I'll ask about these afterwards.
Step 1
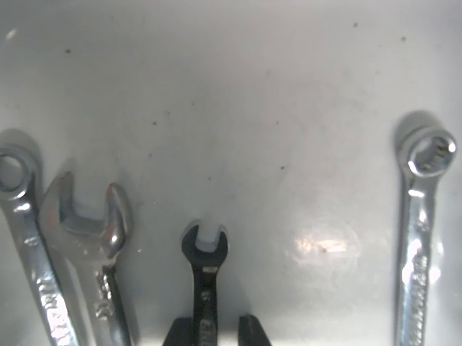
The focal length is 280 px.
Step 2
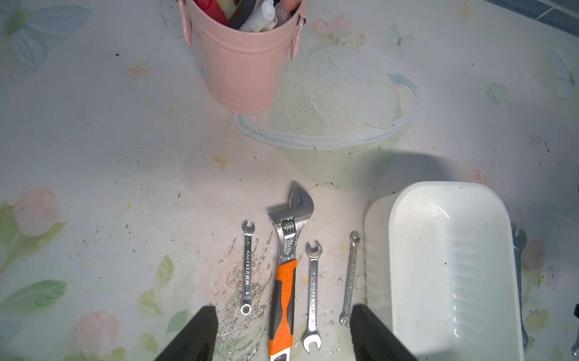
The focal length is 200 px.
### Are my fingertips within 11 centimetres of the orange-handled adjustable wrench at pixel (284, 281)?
No.

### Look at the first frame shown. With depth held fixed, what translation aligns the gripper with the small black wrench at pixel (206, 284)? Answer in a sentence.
Move 0.2 centimetres to the left and 1.7 centimetres up to align with the small black wrench at pixel (206, 284).

